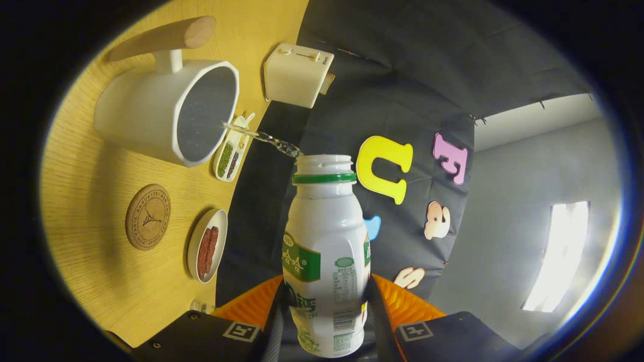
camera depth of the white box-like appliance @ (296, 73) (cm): 45.2
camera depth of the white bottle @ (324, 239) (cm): 9.7
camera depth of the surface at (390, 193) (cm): 98.6
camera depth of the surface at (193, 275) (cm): 29.7
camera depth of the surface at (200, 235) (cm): 30.8
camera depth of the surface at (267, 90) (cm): 54.2
